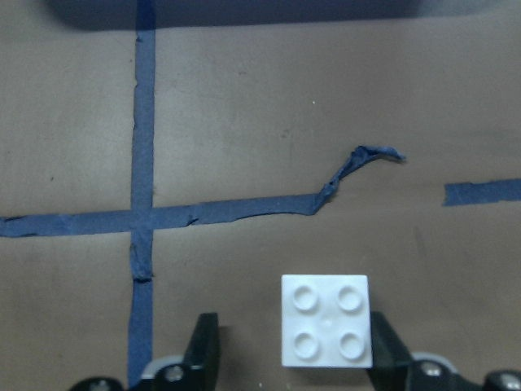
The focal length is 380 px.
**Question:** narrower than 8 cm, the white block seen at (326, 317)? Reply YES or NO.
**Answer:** YES

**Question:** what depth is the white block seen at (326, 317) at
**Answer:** 13.9 cm

